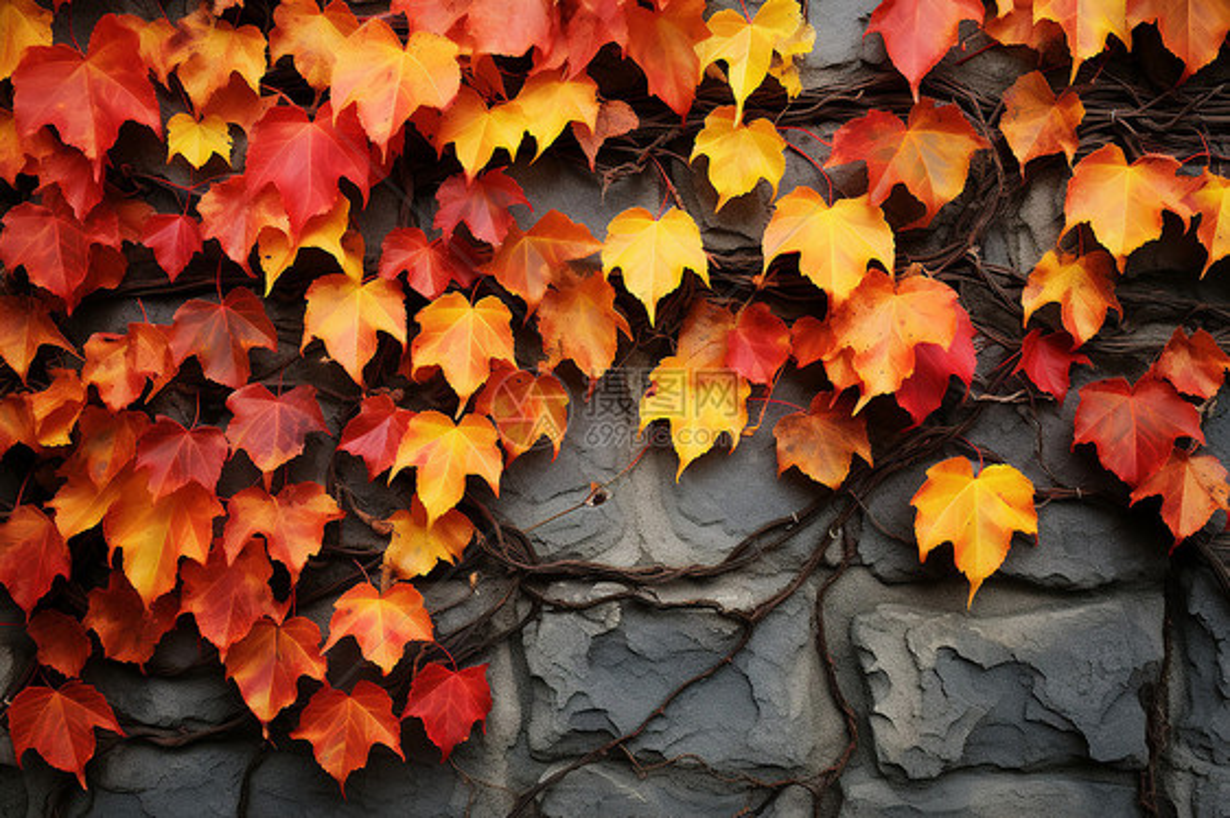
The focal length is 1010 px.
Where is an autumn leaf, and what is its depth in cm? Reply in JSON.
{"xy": [911, 154], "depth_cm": 67.4}
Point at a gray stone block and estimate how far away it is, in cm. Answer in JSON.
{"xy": [1010, 685], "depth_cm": 70.1}
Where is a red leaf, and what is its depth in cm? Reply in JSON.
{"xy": [449, 703], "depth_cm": 69.0}
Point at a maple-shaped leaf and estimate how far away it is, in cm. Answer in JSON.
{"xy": [699, 388], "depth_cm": 70.2}
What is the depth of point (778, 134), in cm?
68.5
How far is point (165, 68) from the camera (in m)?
0.69
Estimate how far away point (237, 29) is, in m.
0.69
